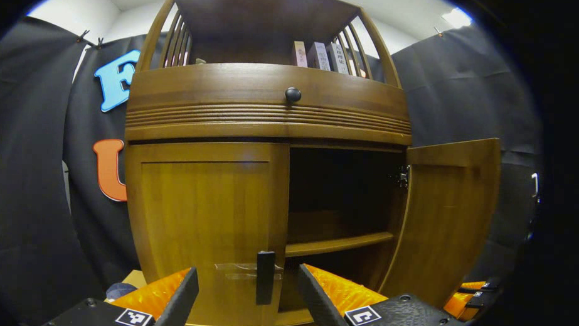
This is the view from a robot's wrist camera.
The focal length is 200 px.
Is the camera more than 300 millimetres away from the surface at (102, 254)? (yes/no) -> Yes.
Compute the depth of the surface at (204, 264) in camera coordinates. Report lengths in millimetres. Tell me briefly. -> The depth of the surface at (204, 264) is 285 millimetres.
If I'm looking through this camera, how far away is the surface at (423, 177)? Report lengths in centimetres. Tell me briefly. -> Relative to the camera, the surface at (423, 177) sits at a depth of 33.5 centimetres.
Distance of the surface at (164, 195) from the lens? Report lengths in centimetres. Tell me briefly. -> The estimated depth of the surface at (164, 195) from the camera is 25.8 centimetres.
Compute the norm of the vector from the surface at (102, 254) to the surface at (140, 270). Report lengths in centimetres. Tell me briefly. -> The surface at (102, 254) and the surface at (140, 270) sit about 21.6 centimetres from each other.
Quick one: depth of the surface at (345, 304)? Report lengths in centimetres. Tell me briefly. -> In camera coordinates, the surface at (345, 304) has a depth of 7.9 centimetres.
